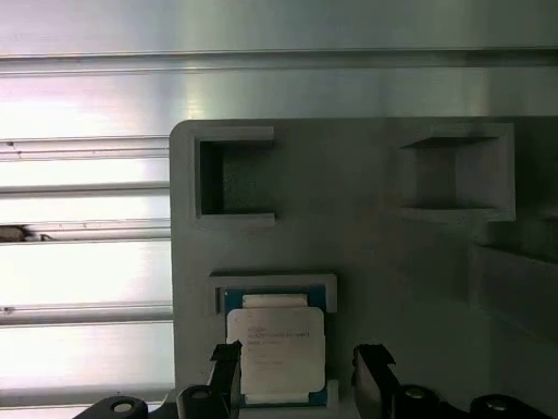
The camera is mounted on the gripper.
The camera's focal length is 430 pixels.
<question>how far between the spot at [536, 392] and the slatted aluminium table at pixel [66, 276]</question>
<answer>23.4 cm</answer>
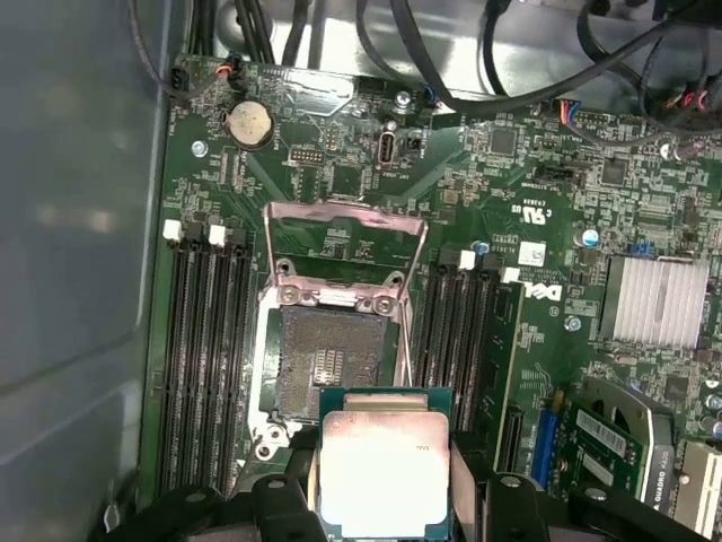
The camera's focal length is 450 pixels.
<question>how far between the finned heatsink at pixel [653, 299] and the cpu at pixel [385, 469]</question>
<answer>16.5 cm</answer>
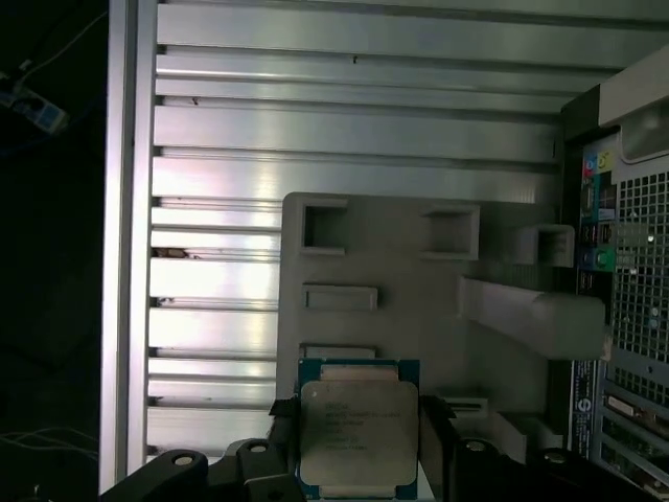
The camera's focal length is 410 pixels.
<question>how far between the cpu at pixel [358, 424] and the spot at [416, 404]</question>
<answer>2.2 cm</answer>
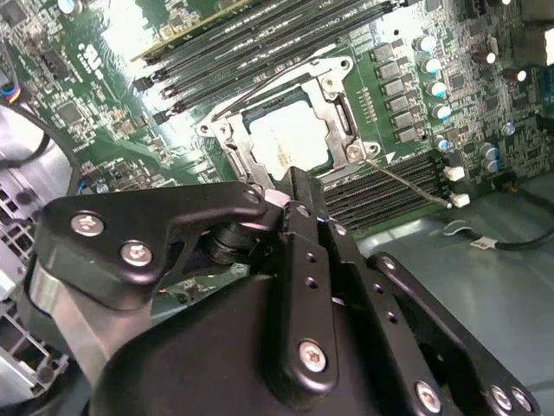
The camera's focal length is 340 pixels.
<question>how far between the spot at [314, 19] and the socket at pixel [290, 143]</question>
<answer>7.1 cm</answer>
